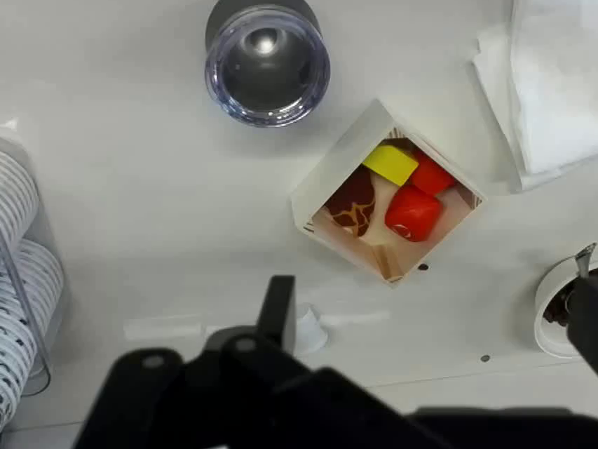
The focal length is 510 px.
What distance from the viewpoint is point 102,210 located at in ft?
1.692

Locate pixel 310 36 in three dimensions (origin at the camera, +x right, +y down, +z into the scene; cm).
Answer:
(0.9, -12.8, 35.4)

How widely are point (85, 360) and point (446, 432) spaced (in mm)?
612

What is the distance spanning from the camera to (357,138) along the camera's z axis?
1.578 ft

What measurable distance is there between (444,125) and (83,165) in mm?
344

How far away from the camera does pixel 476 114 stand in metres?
0.497

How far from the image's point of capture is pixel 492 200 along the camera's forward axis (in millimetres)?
552

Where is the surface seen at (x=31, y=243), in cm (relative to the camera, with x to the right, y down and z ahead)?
(-25.4, 1.9, 51.0)

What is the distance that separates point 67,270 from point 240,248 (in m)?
0.178

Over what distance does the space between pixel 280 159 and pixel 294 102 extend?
0.428 ft

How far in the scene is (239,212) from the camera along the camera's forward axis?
53.2cm

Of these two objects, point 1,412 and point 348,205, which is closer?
point 1,412

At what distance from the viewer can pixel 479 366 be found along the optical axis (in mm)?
698

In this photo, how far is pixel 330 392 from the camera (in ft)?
0.297

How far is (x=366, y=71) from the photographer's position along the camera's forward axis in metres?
0.466

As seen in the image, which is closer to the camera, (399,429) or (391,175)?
(399,429)

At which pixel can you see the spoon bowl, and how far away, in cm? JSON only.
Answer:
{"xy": [545, 333], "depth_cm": 61.4}

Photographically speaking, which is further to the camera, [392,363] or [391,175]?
[392,363]
